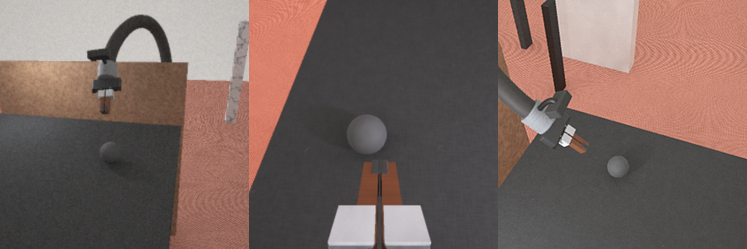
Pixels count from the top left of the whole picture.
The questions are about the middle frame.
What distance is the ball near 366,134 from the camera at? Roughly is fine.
0.27 meters
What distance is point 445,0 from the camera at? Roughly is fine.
0.52 meters
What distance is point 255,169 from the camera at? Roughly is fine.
1.30 meters
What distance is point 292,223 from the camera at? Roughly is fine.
0.28 meters
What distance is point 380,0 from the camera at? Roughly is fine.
0.57 meters
